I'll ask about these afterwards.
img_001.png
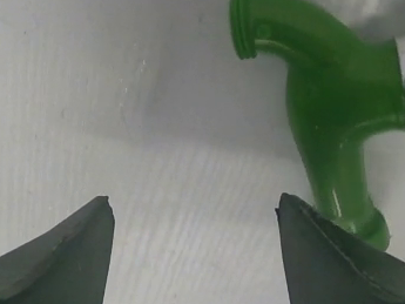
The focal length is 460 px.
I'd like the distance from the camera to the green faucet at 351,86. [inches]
5.1
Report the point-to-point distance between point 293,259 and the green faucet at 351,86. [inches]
2.0
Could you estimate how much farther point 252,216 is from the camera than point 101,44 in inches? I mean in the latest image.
1.0
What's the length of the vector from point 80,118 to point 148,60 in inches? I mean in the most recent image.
1.4
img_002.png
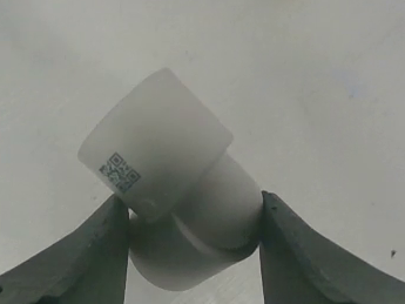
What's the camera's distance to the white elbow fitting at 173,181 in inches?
5.1
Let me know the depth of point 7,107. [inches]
11.8
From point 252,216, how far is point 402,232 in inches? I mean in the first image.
2.3
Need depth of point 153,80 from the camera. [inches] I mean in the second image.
5.3
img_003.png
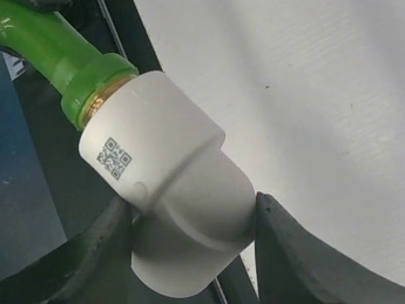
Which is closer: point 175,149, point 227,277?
point 175,149
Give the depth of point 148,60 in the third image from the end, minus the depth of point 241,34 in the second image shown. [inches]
-6.5
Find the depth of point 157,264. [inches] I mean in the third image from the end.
7.9
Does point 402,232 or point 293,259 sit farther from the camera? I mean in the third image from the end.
point 402,232
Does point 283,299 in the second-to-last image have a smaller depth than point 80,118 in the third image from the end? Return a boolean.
True
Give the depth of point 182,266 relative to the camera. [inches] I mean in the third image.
5.4
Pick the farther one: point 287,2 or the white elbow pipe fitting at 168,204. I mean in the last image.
point 287,2
